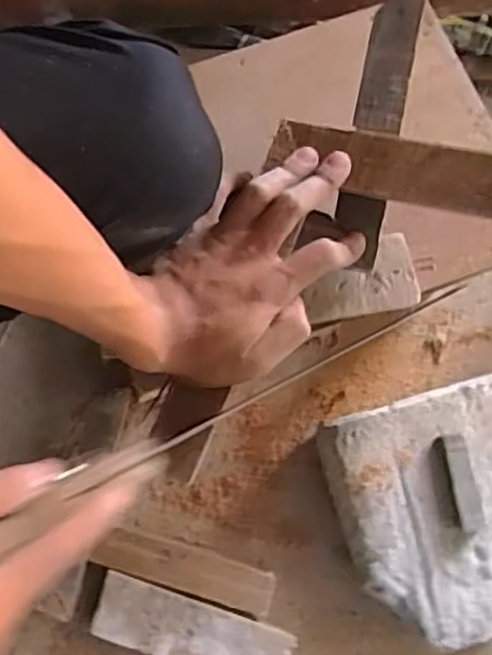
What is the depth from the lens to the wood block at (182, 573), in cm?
60.6
